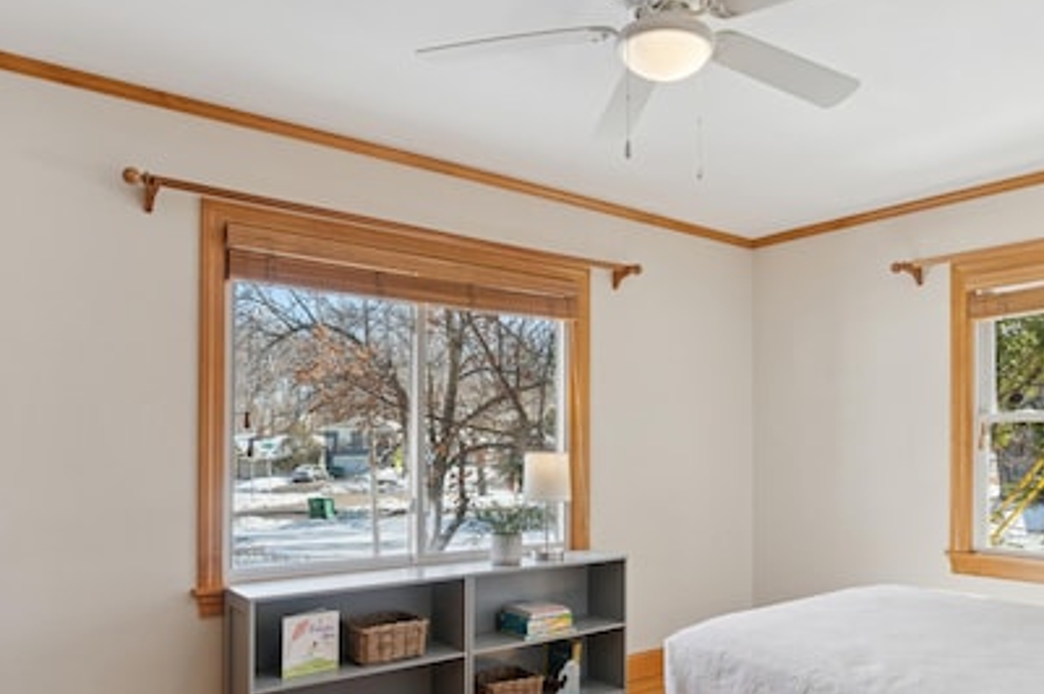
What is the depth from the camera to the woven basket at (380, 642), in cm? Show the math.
Edge pixels: (342, 642), (429, 633)
Actual span across the line of sight ~ 34.6 cm
Span in the image = sqrt((429 - 342)**2 + (642 - 633)**2) = 87 px
Focal length ~ 840 px
Depth = focal length * actual span / span in the image = 840 * 34.6 / 87 = 334.1 cm
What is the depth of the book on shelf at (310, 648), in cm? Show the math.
Edge pixels: (310, 611), (310, 675)
Actual span across the line of sight ~ 24.2 cm
Span in the image = 675 - 611 = 64 px
Depth = focal length * actual span / span in the image = 840 * 24.2 / 64 = 317.6 cm
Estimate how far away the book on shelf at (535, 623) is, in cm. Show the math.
Edge pixels: (496, 622), (574, 619)
Actual span across the line of sight ~ 35.3 cm
Span in the image = sqrt((574 - 496)**2 + (622 - 619)**2) = 78 px
Depth = focal length * actual span / span in the image = 840 * 35.3 / 78 = 380.2 cm
